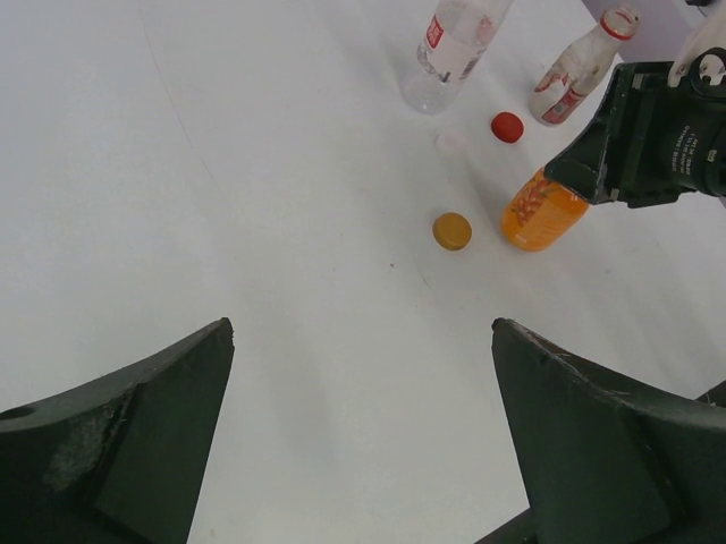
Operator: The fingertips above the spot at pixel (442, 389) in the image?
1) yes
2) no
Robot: 1
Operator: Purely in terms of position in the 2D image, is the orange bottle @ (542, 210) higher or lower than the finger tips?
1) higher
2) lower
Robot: 1
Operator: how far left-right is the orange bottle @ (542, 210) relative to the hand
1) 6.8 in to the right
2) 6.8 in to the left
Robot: 1
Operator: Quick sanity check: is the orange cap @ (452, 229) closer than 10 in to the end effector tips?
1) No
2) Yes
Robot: 1
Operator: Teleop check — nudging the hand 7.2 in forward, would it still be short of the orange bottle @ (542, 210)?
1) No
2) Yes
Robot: 2
